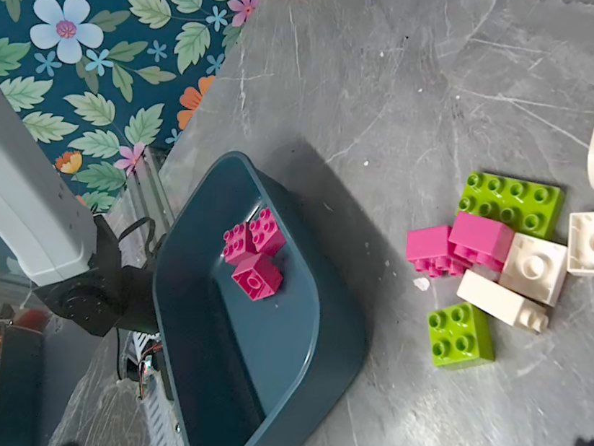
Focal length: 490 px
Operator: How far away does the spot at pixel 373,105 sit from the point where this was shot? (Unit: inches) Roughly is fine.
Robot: 17 in, roughly.
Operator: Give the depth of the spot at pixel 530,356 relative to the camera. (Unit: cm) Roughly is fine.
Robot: The spot at pixel 530,356 sits about 28 cm away.
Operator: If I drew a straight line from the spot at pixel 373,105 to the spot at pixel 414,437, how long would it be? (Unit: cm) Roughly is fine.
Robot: It's about 26 cm.
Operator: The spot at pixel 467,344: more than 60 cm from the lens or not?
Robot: No
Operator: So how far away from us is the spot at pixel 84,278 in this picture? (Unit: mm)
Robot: Looks like 456 mm.
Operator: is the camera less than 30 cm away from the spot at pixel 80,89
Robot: No
